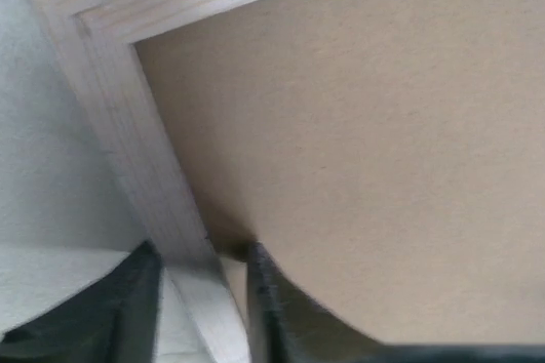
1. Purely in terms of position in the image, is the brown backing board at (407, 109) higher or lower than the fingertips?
higher
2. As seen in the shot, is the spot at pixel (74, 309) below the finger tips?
yes
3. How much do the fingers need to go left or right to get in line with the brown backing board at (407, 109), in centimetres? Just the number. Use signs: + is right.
6.4
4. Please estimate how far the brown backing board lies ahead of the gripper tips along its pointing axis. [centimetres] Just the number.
2.6
